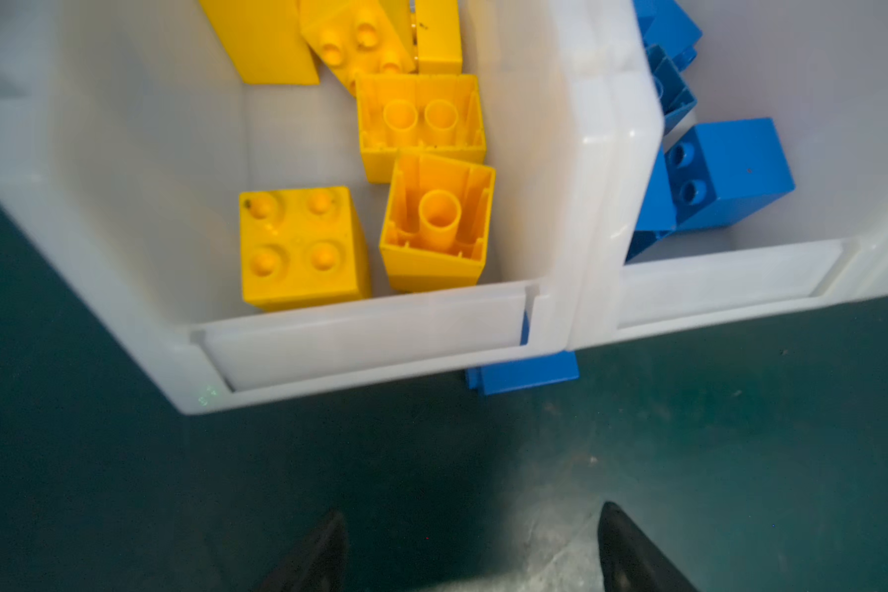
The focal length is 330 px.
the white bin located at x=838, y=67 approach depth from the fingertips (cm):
8.4
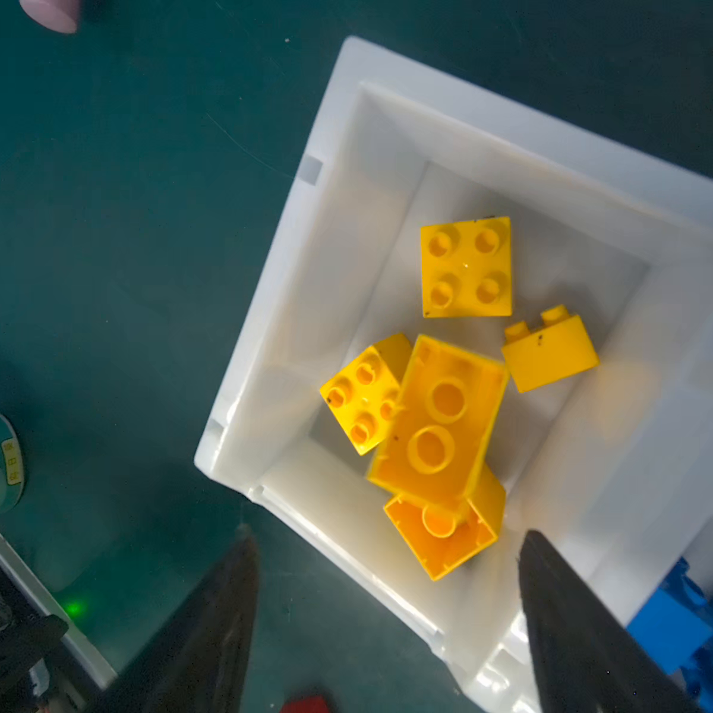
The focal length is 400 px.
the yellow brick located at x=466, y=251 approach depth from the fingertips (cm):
7.4
